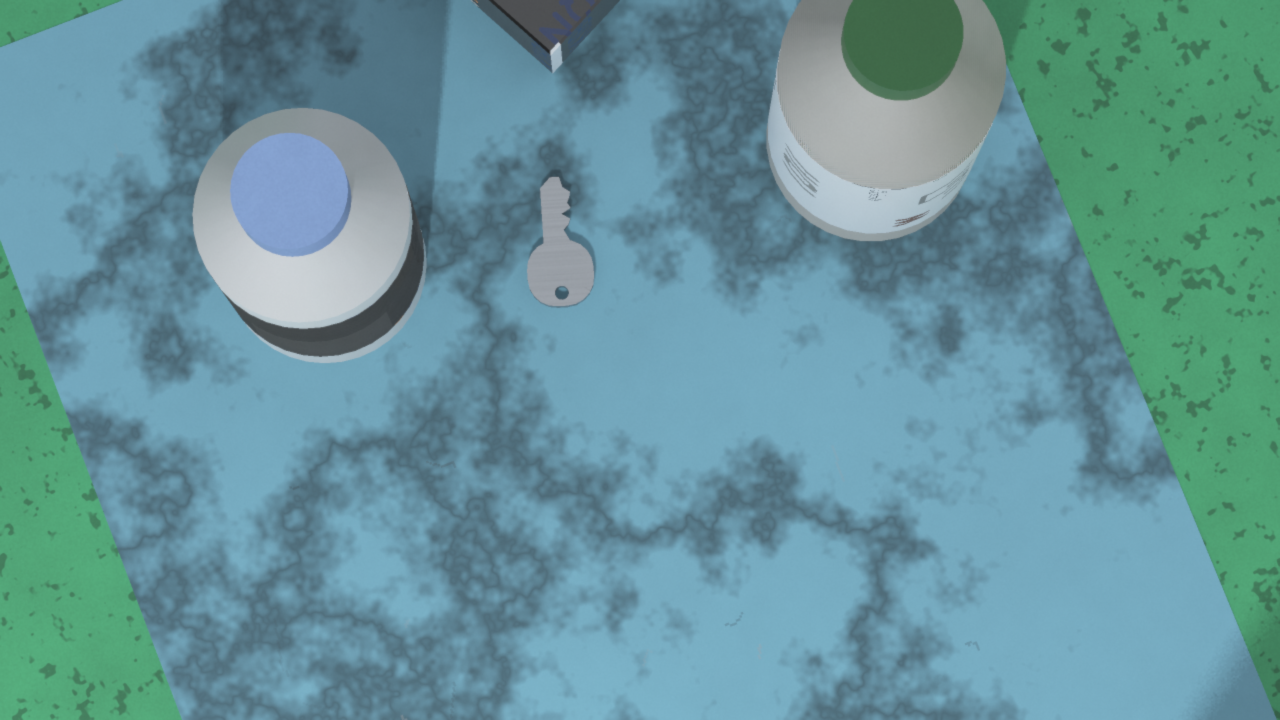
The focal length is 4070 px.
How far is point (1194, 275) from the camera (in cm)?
115.8
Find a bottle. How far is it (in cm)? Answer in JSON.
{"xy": [311, 234], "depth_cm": 103.4}
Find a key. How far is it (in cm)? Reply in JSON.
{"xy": [558, 254], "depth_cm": 115.4}
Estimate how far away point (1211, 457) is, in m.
1.151
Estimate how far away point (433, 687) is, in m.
1.142
